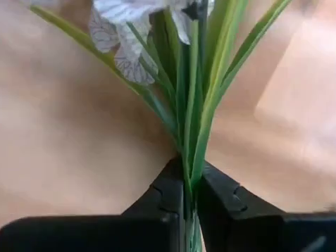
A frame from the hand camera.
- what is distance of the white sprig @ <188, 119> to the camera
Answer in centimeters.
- 9.1 cm
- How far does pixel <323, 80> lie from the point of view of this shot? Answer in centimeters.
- 10.1 cm
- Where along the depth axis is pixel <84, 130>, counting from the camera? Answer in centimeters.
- 10.3 cm
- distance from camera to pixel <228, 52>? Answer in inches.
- 3.6 in
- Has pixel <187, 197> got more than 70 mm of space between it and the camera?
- yes
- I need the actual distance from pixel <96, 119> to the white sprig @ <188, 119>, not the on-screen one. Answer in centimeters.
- 4.1 cm
